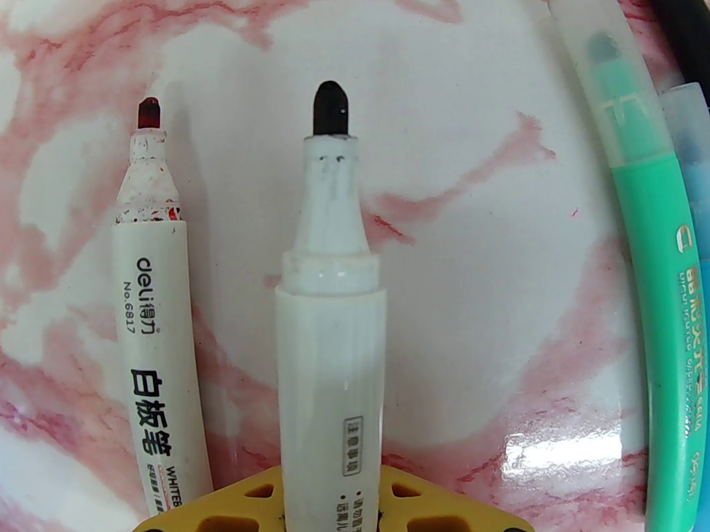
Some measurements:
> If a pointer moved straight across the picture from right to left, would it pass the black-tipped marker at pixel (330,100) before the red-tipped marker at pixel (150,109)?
yes
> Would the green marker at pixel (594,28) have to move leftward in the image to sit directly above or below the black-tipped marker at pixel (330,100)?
yes
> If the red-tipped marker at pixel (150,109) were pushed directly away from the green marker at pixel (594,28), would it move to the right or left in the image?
left
